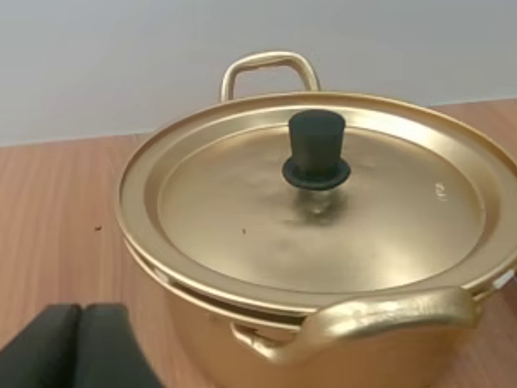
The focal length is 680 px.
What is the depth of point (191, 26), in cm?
45.9
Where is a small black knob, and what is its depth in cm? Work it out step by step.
Pixel: (319, 146)
Endpoints: (316, 109), (316, 191)
Span in pixels = 191 - 109 = 82 px
True span ≈ 3.3 cm
Depth = focal length × true span / span in pixels = 680 × 3.3 / 82 = 27.4 cm
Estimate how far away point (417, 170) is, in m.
0.289
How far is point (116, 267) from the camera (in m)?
0.371
